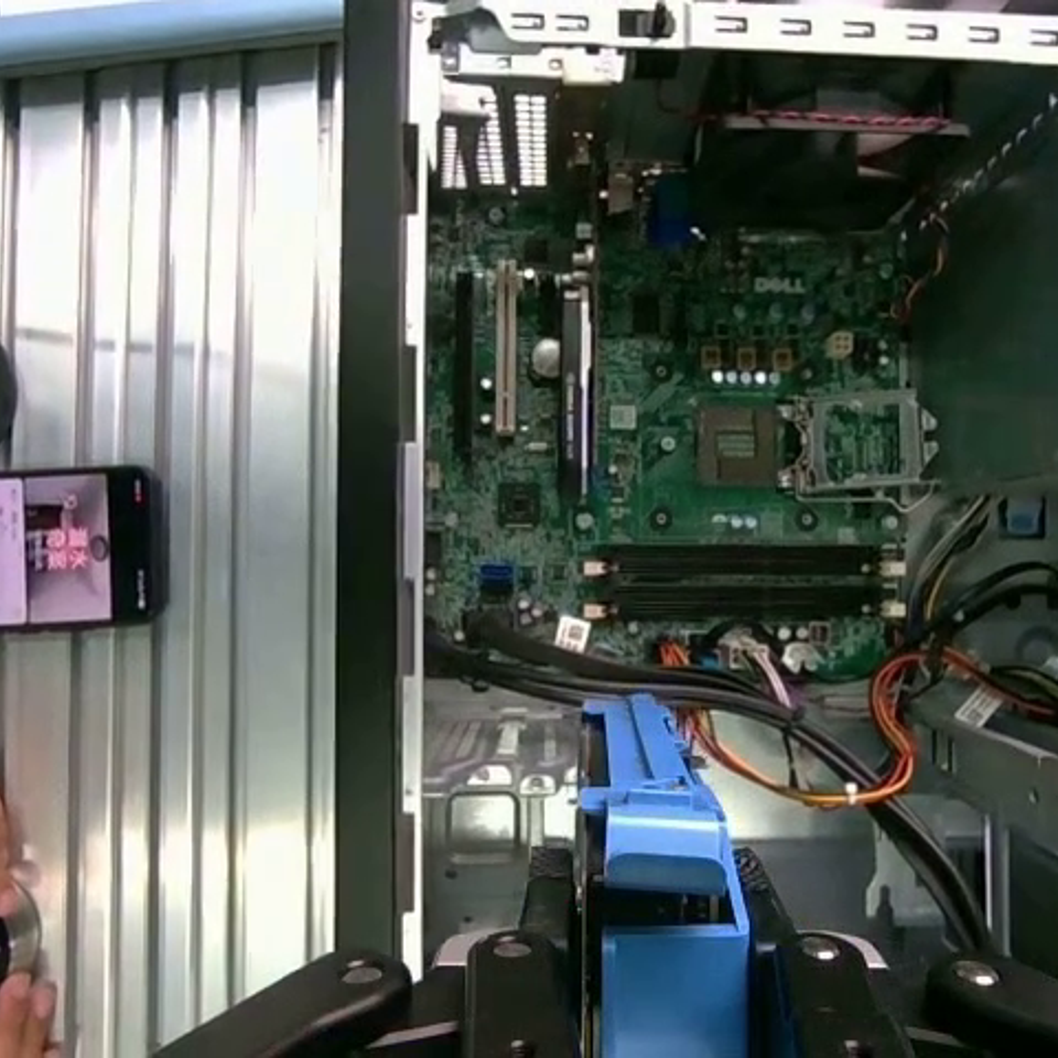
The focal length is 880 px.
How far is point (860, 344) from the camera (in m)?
0.449
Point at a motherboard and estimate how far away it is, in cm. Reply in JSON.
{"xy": [675, 428], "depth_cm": 44.2}
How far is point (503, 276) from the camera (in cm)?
43.2
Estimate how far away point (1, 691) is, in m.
0.434
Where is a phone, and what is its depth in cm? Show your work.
Location: (38, 549)
Endpoints: (23, 473), (31, 629)
Size in pixels = sqrt((31 - 23)**2 + (629 - 473)**2) = 156 px
Physical size ~ 7.7 cm
Distance from the camera = focal length * physical size / size in pixels = 880 * 7.7 / 156 = 43.4 cm
